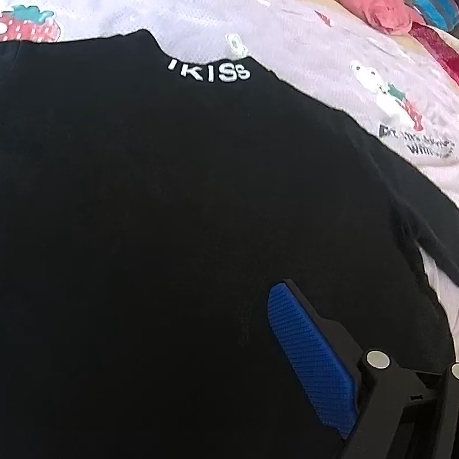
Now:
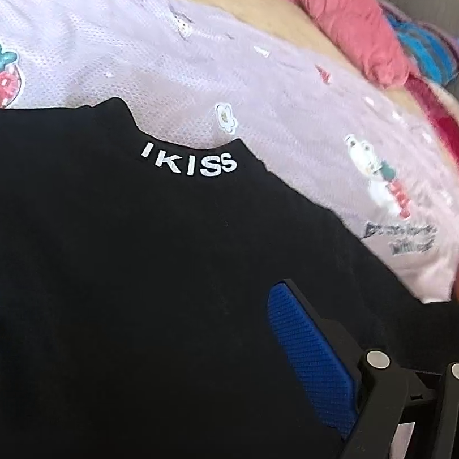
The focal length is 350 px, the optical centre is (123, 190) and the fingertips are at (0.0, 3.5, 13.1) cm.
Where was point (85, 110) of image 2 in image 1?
[118, 38]
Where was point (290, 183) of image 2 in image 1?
[301, 89]
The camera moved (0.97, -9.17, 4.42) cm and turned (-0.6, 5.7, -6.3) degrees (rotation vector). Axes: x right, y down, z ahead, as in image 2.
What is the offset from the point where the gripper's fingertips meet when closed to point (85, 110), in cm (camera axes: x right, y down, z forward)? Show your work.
Same point in image 1: (118, 38)
Lens distortion: too large to triangulate
Depth by eye ≈ 27.9 cm
Right of the camera = (x - centre x) * depth / focal length = (85 - 123) * 27.9 / 350 = -3.0 cm
Down from the camera = (y - centre y) * depth / focal length = (110 - 190) * 27.9 / 350 = -6.4 cm
From the fingertips = (right, down, depth) - fingertips = (-3.0, -6.4, 27.9) - (0.0, 3.5, 13.1) = (-3.0, -9.9, 14.8) cm
If I closed now, would that point be between the fingertips? no
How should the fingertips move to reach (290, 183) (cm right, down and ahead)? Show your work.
Same point in image 1: (301, 89)
Lens distortion: too large to triangulate
Depth by eye ≈ 33.2 cm
Right of the camera ≈ 17.2 cm
Down from the camera ≈ -0.7 cm
From the fingertips = (right, down, depth) - fingertips = (17.2, -0.7, 33.2) - (0.0, 3.5, 13.1) = (17.2, -4.2, 20.1) cm
If I closed now, would that point be between the fingertips? no
